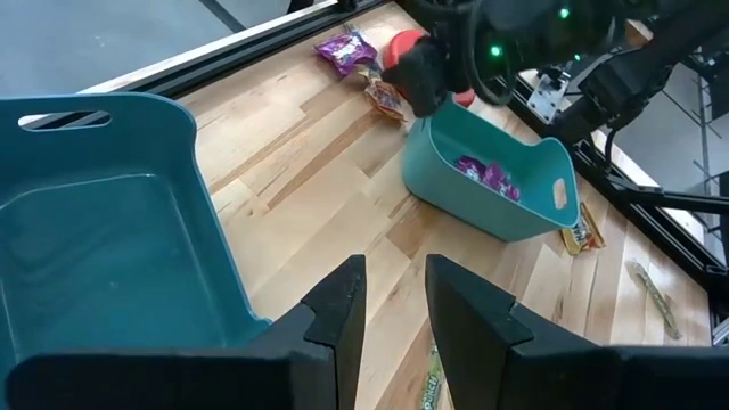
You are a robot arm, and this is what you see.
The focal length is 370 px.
Q: the depth at the bin near (103,228)?
1. 10.7 inches 2. 7.1 inches
A: 1.
Q: For alignment with the bin near (103,228), what lateral step should the arm take?
1. 8.1 inches right 2. 8.1 inches left
A: 2.
